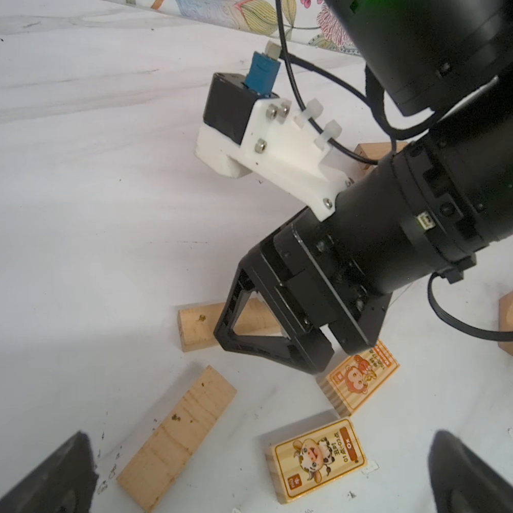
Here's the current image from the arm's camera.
(1) If I exchange the positions of the plain wood block @ (157, 464) and the monkey-printed block @ (310, 460), which way does the plain wood block @ (157, 464) travel in this photo, right or left?
(A) left
(B) right
Solution: B
(2) To carry the monkey-printed block @ (310, 460) over to the plain wood block @ (157, 464), should the arm head toward the left side of the frame?
(A) yes
(B) no
Solution: A
